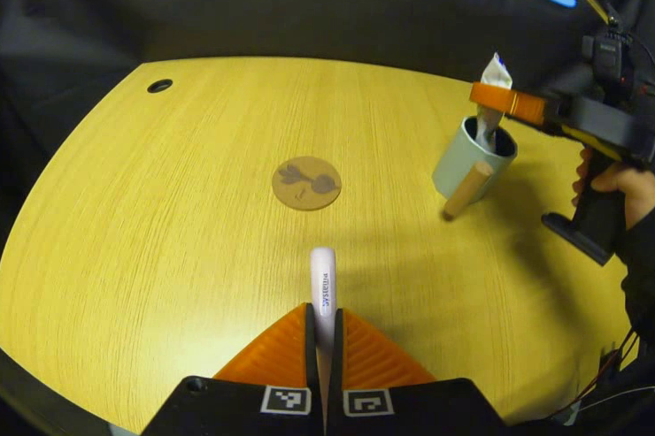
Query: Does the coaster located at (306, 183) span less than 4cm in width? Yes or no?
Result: no
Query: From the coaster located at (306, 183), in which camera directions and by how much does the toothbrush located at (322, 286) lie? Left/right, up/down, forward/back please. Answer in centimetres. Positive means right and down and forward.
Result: (2.2, 7.2, -18.1)
